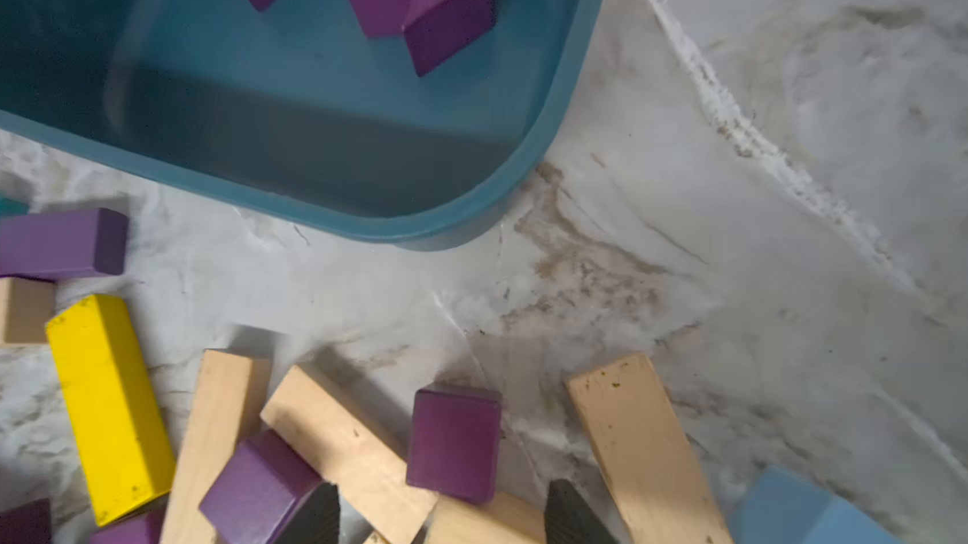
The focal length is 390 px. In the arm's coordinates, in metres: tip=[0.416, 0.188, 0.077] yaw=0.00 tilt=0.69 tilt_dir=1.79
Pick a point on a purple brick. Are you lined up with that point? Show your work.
Purple brick: pixel (453, 443)
Spot straight below the gripper: (463, 468)
Error right in the picture ≈ -0.004 m
Error up in the picture ≈ 0.007 m
Picture right, in the arm's axes = (cos(yaw), sin(yaw)) = (cos(0.00), sin(0.00)) = (1.000, 0.000)
Picture up, in the arm's axes = (-sin(yaw), cos(yaw)) = (0.000, 1.000)
Move = error right × picture right + error up × picture up = -0.004 × (1.000, 0.000) + 0.007 × (0.000, 1.000) = (-0.004, 0.007) m
New position = tip + move = (0.416, 0.188) + (-0.004, 0.007) = (0.412, 0.195) m
Length of the move = √((-0.004)² + 0.007²) = 0.008 m
Lined up (within 0.02 m)? 0.008 < 0.02, so yes
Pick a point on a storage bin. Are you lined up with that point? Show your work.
Storage bin: pixel (453, 148)
Spot straight below the gripper: (463, 468)
Error right in the picture ≈ -0.007 m
Error up in the picture ≈ 0.119 m
Picture right, in the arm's axes = (cos(yaw), sin(yaw)) = (cos(0.00), sin(0.00)) = (1.000, 0.000)
Picture up, in the arm's axes = (-sin(yaw), cos(yaw)) = (0.000, 1.000)
Move = error right × picture right + error up × picture up = -0.007 × (1.000, 0.000) + 0.119 × (0.000, 1.000) = (-0.007, 0.119) m
New position = tip + move = (0.416, 0.188) + (-0.007, 0.119) = (0.409, 0.307) m
Length of the move = √((-0.007)² + 0.119²) = 0.119 m
Lined up (within 0.02 m)? 0.119 ≥ 0.02, so no
